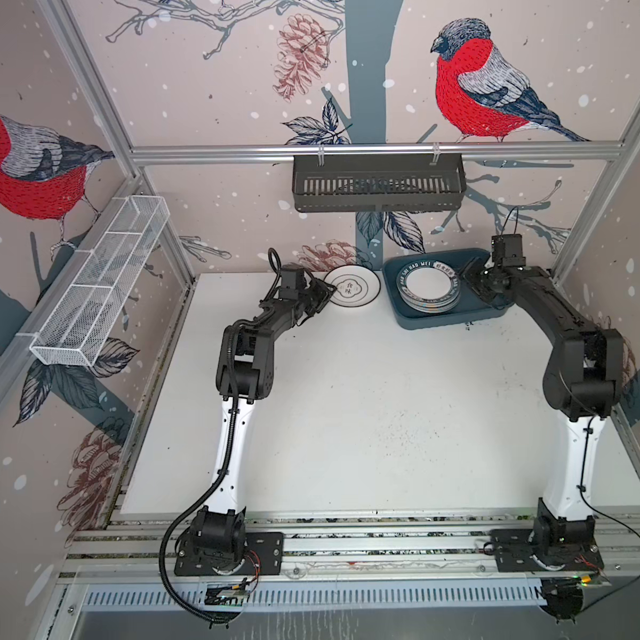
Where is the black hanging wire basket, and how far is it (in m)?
(353, 183), 1.075 m
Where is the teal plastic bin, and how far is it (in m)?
(407, 317), 1.076 m
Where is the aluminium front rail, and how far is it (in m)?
(318, 548), 0.757 m
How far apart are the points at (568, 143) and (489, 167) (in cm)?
18.3
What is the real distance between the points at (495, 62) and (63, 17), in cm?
85.0
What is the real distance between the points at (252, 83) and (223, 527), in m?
0.885
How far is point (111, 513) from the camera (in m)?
0.817
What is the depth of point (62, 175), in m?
0.766
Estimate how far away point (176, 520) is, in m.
0.686
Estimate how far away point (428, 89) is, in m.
0.869
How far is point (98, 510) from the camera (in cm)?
83.7
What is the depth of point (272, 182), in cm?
102.8
